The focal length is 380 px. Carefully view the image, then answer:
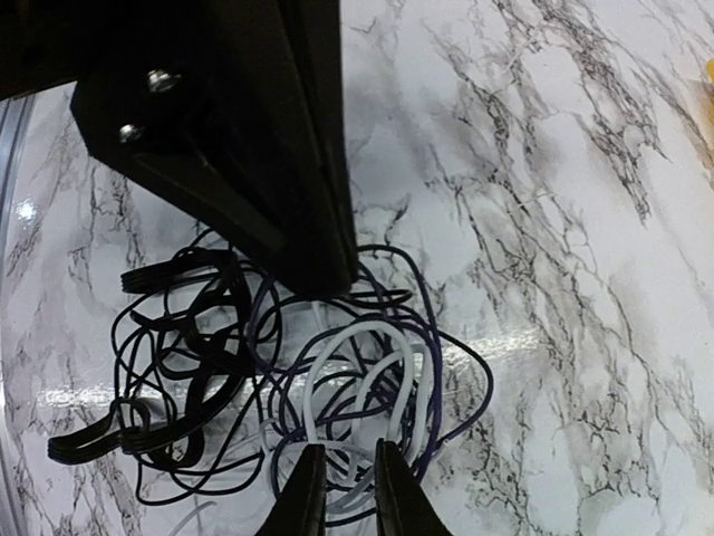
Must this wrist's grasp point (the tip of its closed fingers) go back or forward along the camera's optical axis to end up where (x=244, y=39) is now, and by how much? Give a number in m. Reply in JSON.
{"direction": "back", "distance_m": 0.036}

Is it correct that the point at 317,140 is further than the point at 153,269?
No

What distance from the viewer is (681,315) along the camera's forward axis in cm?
15.1

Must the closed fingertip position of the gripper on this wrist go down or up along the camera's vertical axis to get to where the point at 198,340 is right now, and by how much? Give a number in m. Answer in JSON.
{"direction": "up", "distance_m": 0.026}

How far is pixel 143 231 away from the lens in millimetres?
177

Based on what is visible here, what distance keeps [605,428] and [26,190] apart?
0.363 meters

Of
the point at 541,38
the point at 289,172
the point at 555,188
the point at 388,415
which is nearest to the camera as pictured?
the point at 289,172

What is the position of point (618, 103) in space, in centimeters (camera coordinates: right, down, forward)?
(16.8, -10.0, 18.4)

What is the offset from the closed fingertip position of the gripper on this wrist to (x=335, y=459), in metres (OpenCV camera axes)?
(-0.006, 0.027, 0.049)

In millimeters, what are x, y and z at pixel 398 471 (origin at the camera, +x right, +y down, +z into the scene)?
(11, 45, 76)

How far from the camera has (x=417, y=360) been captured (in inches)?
6.08

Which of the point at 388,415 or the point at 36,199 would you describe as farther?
the point at 36,199

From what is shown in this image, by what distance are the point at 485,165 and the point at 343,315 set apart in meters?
0.099

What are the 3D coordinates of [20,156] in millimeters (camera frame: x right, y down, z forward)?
(-237, -78, 200)

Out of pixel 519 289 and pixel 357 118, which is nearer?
pixel 519 289

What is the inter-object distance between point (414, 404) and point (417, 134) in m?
0.126

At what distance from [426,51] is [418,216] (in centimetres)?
10.5

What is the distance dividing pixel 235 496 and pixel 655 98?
33.6 cm

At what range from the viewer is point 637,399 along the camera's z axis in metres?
0.143

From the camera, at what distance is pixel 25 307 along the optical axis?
0.171 metres

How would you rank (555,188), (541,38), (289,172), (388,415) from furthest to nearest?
(541,38), (555,188), (388,415), (289,172)

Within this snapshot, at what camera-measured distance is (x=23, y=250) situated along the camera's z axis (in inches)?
7.11

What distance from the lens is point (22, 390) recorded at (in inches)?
6.27

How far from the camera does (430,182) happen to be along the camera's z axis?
17.5 cm

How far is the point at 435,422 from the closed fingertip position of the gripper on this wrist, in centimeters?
5.3

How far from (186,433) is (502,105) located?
21.4 centimetres

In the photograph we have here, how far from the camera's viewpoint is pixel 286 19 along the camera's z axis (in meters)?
0.071
